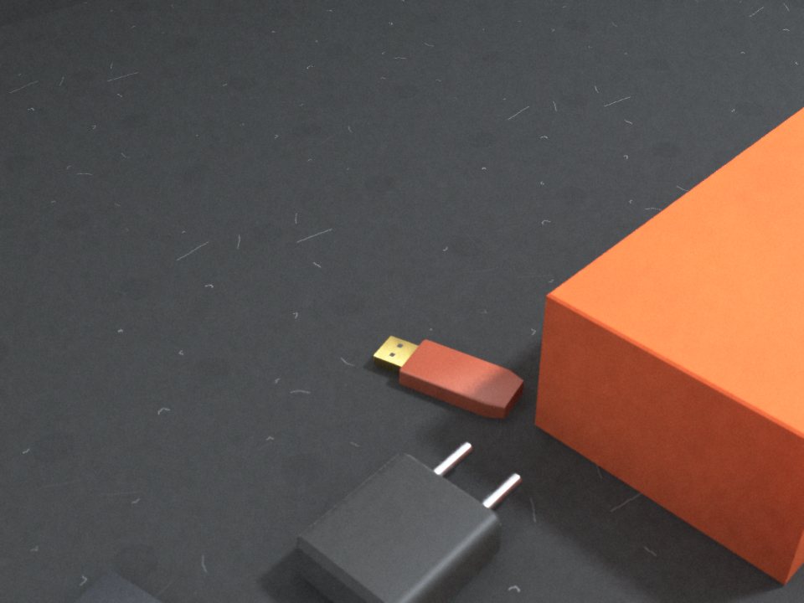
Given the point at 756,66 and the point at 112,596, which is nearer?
the point at 112,596

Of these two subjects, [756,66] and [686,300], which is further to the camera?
[756,66]

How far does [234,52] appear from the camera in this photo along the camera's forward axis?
0.56 meters

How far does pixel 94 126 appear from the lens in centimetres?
50.5

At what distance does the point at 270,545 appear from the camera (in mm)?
316

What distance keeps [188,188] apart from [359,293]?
0.10 m

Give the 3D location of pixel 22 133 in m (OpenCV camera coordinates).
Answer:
(-0.177, -0.078, 0.501)

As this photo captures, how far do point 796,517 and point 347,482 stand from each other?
0.430 ft

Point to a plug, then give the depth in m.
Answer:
(451, 376), 0.360 m

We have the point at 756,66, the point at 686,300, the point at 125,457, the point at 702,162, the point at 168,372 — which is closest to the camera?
the point at 686,300

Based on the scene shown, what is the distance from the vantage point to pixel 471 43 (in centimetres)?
56.4

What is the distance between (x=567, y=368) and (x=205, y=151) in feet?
0.76

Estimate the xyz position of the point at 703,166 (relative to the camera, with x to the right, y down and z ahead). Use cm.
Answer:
(13.1, -5.9, 46.9)

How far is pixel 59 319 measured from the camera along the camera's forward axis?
39.7 cm

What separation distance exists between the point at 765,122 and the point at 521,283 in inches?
6.64

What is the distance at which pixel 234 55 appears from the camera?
0.56 metres

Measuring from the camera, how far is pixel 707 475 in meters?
0.30

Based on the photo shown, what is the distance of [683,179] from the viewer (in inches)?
18.15
